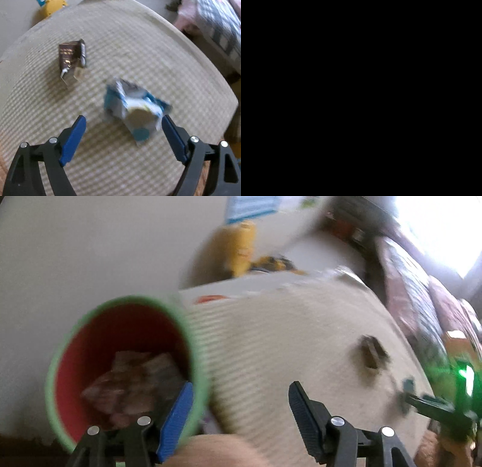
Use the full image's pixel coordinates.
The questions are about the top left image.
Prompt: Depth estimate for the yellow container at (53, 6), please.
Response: 39.9 centimeters

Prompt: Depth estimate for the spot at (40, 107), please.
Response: 16.6 centimeters

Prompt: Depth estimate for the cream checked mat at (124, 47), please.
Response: 19.4 centimeters

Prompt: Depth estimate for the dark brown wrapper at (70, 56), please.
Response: 17.1 centimeters

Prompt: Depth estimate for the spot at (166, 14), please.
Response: 83.9 centimeters

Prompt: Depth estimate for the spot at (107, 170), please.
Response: 14.0 centimeters

